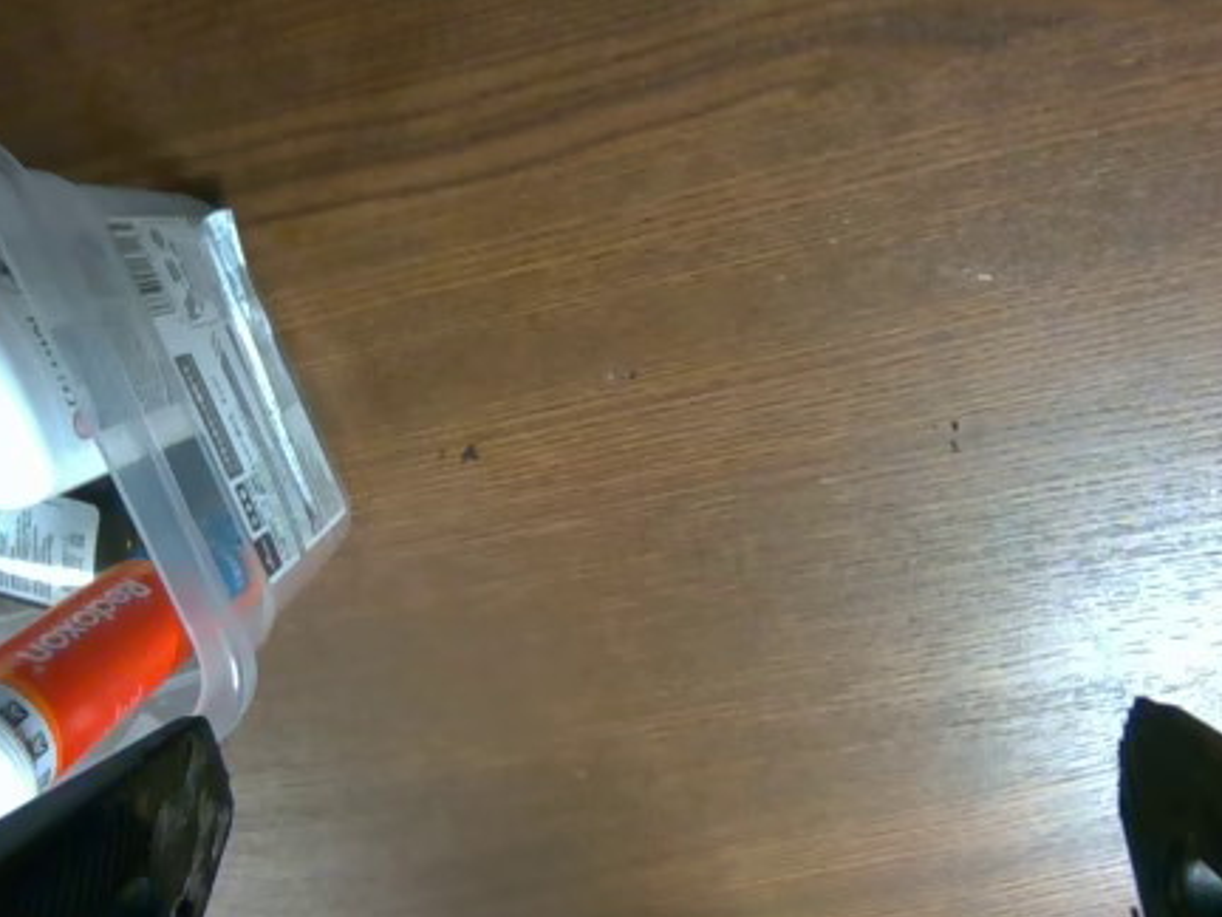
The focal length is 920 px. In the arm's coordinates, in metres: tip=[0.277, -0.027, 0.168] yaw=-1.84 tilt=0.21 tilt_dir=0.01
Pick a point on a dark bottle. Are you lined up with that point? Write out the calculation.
Dark bottle: pixel (32, 553)
Spot straight below the gripper: (675, 414)
Error right in the image ≈ -0.178 m
Error up in the image ≈ -0.036 m
Image right, in the arm's axes = (cos(yaw), sin(yaw)) = (cos(-1.84), sin(-1.84)) = (-0.266, -0.964)
Image up, in the arm's axes = (-sin(yaw), cos(yaw)) = (0.964, -0.266)
Move = error right × image right + error up × image up = -0.178 × (-0.266, -0.964) + (-0.036) × (0.964, -0.266) = (0.013, 0.181) m
New position = tip + move = (0.277, -0.027) + (0.013, 0.181) = (0.290, 0.154) m
Distance to move = √(0.013² + 0.181²) = 0.181 m
Lined up (within 0.02 m)? 0.181 ≥ 0.02, so no
